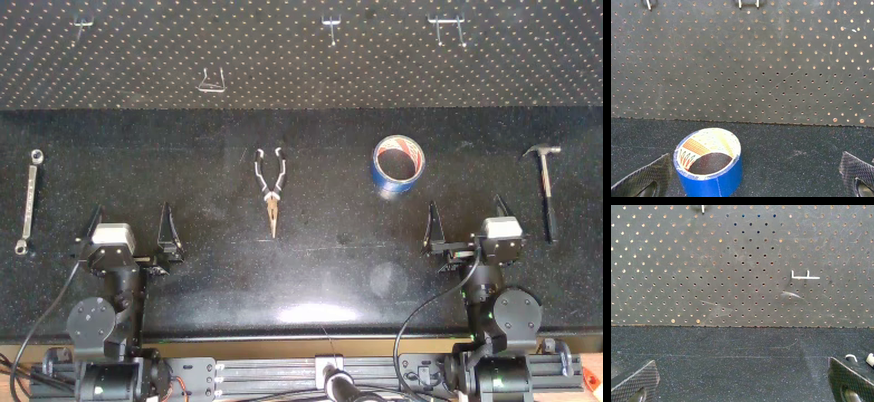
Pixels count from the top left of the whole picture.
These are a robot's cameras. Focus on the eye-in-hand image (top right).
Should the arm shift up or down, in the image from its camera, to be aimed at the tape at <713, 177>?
Down, as the camera sees it.
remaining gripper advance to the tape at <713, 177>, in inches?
Close to 2.6 inches.
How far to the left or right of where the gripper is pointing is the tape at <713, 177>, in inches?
2.0 inches to the left, more or less.
